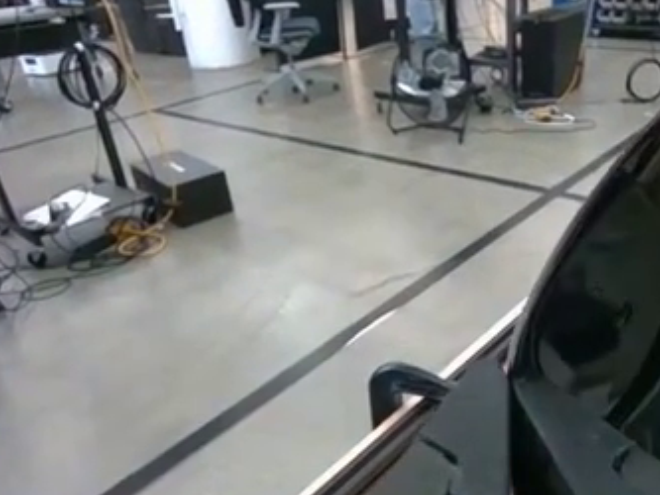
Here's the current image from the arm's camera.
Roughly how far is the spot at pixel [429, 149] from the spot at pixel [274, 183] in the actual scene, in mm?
roughly 945mm
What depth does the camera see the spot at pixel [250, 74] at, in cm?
It's about 597.1cm away.
